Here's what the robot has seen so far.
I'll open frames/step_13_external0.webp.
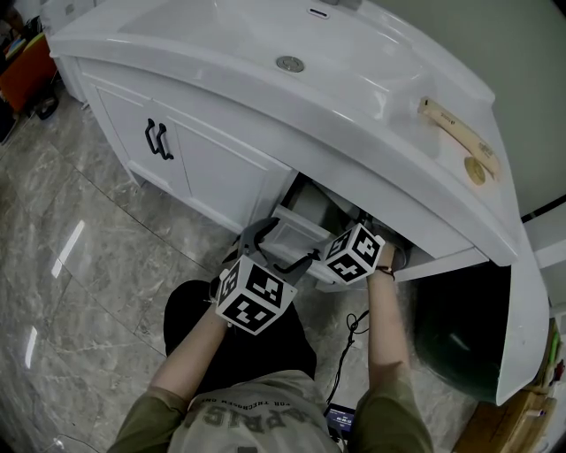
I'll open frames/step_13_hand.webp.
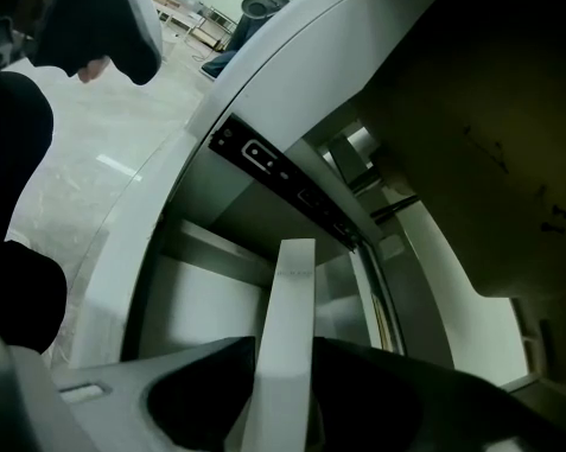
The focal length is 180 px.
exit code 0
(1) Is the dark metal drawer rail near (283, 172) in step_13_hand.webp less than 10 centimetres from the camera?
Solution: No
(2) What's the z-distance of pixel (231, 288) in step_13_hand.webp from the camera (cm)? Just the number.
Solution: 22.0
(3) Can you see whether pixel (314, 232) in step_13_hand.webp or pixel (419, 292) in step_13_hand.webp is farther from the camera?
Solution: pixel (419, 292) in step_13_hand.webp
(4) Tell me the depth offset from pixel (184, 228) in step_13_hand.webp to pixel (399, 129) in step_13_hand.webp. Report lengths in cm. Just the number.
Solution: 4.8
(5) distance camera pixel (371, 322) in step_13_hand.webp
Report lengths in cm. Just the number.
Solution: 39.5
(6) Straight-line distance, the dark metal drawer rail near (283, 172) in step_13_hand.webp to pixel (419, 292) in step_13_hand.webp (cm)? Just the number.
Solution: 36.0
